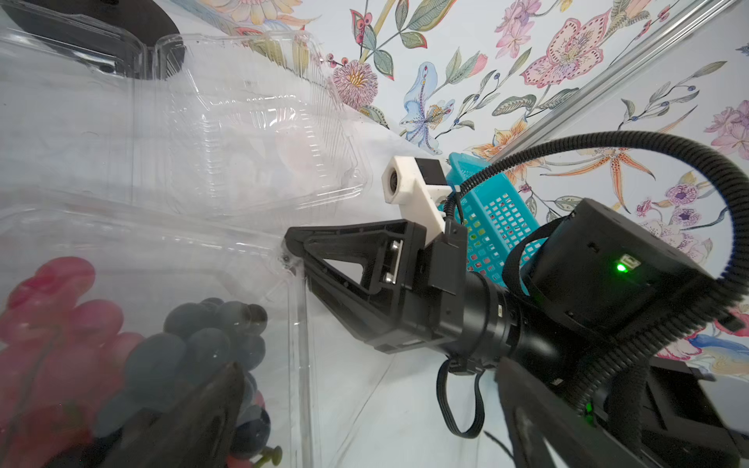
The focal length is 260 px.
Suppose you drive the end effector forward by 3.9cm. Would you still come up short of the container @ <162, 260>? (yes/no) Yes
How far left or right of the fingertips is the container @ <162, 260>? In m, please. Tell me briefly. The lateral offset of the container @ <162, 260> from the gripper fingertips is 0.135m left.
